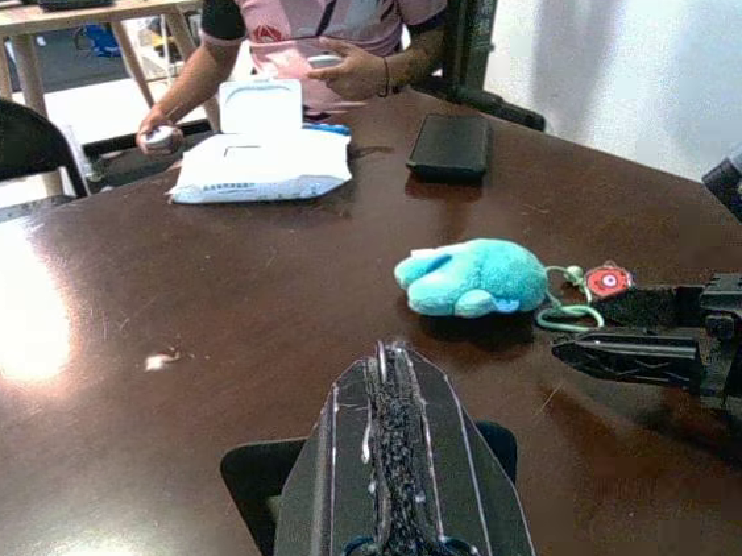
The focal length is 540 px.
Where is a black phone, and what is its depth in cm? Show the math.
Pixel: (450, 152)
Opposite edges: (415, 147), (488, 150)
Span in the image = sqrt((488 - 415)^2 + (150 - 147)^2) = 73 px
Actual span: about 7.3 cm
Depth = focal length * actual span / span in the image = 540 * 7.3 / 73 = 54.0 cm
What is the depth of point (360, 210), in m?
0.482
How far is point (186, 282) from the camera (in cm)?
40.3
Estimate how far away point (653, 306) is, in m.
0.319
